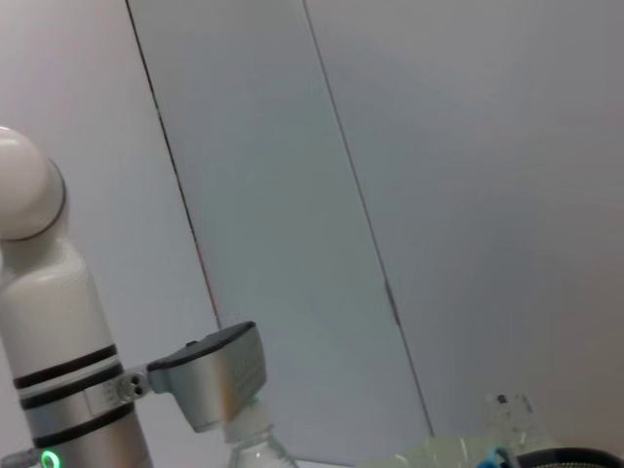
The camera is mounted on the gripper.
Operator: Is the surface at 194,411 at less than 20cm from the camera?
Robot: no
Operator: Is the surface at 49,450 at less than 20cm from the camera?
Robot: no
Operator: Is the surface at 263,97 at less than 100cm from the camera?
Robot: yes
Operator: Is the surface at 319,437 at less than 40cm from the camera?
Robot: no
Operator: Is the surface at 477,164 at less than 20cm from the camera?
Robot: no
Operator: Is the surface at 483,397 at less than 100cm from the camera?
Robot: yes
